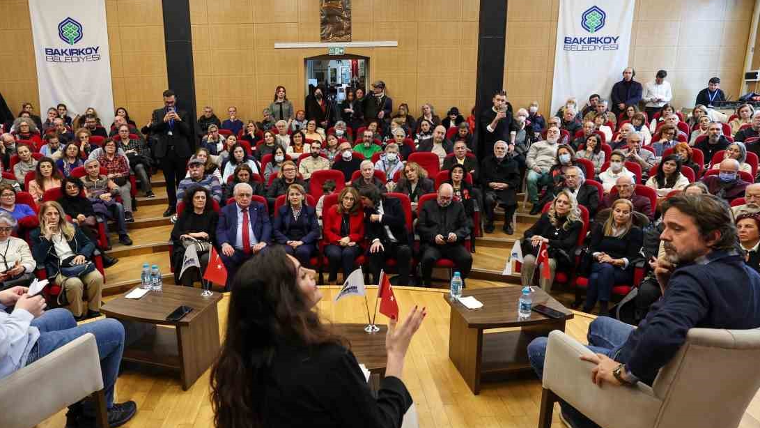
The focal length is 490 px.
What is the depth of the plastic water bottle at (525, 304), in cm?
314.8
